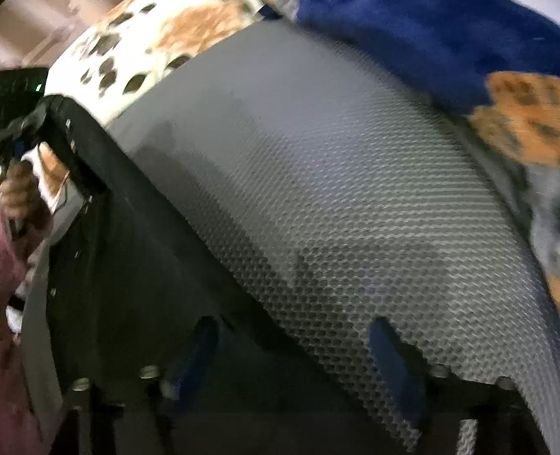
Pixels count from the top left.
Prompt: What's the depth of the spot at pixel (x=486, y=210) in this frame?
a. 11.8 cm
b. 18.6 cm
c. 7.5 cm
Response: a

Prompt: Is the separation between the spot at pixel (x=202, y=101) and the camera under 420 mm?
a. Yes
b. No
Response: a

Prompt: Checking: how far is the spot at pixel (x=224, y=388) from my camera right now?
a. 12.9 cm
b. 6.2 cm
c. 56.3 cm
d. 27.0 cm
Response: a

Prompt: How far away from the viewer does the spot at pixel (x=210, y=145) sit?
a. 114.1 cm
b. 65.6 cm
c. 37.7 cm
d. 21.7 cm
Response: d

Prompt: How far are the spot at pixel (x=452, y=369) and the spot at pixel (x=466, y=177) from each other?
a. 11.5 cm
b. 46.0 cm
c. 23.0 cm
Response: a

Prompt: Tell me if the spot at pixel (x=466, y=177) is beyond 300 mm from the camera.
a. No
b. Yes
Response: a

